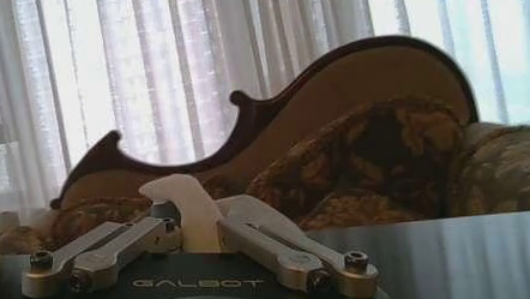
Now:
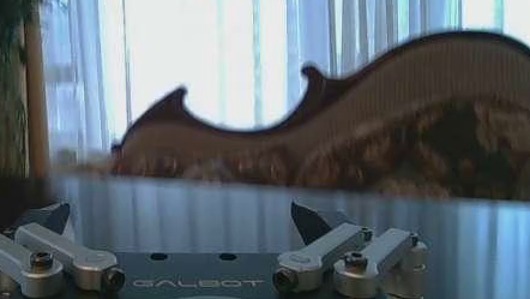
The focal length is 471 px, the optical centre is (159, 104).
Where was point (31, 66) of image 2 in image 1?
out of view
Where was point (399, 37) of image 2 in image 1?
[319, 51]
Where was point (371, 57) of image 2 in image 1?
[296, 73]
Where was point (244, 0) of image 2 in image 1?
[166, 36]
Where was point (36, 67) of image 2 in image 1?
out of view
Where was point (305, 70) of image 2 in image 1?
[233, 96]
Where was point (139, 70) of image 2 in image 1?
[72, 119]
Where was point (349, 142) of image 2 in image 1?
[285, 163]
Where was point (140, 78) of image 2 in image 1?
[74, 128]
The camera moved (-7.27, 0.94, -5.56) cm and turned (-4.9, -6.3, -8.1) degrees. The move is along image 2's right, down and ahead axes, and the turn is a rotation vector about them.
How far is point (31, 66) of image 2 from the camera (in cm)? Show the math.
Same point in image 1: out of view, so can't triangulate
Estimated depth ~ 296.4 cm
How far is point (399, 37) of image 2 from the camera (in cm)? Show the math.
Same point in image 1: (319, 51)
Lens distortion: small
With the camera's turn undone = (319, 51) rotated by (4.9, 6.3, 8.1) degrees = (391, 35)
Disparity in x = 391 - 399 = -8 px, too small to triangulate
Estimated depth ~ 224.3 cm
